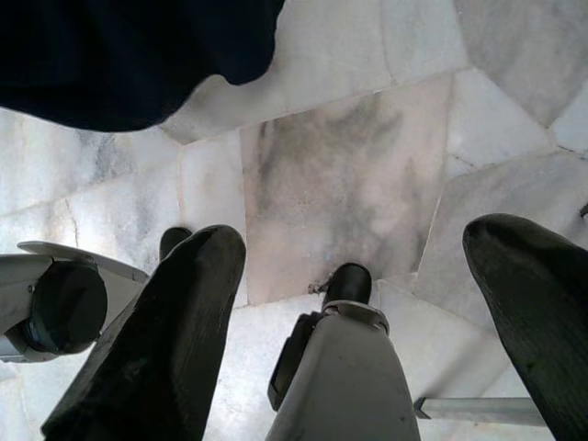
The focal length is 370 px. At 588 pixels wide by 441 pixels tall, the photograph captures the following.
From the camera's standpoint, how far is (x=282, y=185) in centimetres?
62.8

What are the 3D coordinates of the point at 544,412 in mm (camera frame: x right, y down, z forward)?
(49, 39, 73)

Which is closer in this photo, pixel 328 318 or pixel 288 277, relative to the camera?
pixel 328 318

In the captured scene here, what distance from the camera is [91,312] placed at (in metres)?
0.322

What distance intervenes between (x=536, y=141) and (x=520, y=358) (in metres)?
0.620

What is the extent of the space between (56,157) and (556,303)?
796mm

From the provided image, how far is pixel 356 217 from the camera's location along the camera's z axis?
2.013ft

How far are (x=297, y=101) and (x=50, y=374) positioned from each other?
2.279ft

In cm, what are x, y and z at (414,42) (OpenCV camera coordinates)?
(19.4, -28.2, 60.2)

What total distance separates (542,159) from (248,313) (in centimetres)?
54.0

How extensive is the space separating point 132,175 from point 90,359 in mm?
660

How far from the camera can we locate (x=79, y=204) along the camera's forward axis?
0.679 metres

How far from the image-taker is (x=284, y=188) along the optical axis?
24.73 inches

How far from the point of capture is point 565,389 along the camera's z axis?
6.5cm

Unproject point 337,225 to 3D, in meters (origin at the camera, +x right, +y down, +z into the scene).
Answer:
(0.070, 0.016, 0.618)

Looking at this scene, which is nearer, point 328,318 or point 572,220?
point 328,318

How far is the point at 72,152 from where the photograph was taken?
0.676 meters

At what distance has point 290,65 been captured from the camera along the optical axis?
623 mm

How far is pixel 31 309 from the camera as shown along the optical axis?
0.947ft

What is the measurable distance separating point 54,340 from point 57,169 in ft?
1.645

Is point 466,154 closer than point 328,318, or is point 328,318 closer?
point 328,318
